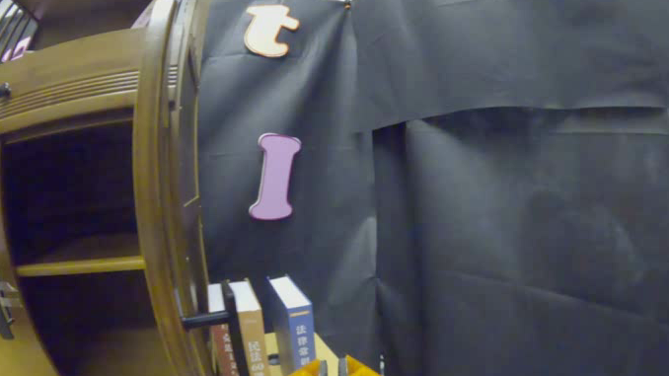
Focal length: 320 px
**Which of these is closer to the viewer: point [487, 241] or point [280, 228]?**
point [487, 241]

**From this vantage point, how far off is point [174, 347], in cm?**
12.6 centimetres

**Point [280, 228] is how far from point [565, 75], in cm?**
102.5 centimetres

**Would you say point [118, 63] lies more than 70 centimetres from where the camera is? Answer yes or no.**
no

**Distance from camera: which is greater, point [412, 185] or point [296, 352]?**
point [412, 185]

